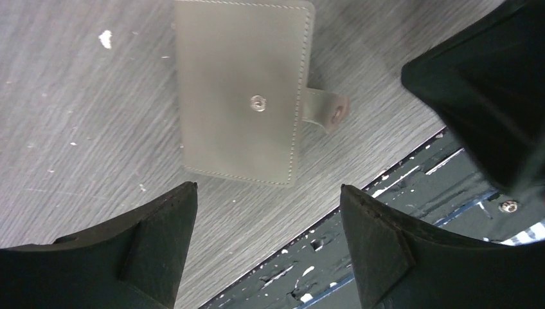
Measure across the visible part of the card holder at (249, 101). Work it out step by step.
True size ≈ 9.0 cm
Edge pixels: (179, 93), (328, 93)
Size in pixels = 328 - 179 = 149 px
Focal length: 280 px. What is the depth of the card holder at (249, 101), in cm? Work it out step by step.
Depth = focal length × true size / size in pixels = 280 × 9.0 / 149 = 16.9 cm
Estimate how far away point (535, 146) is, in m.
0.08
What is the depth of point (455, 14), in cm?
15.2
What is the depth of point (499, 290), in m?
0.05
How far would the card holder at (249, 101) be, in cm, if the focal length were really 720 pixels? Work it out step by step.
Depth = focal length × true size / size in pixels = 720 × 9.0 / 149 = 43.5 cm
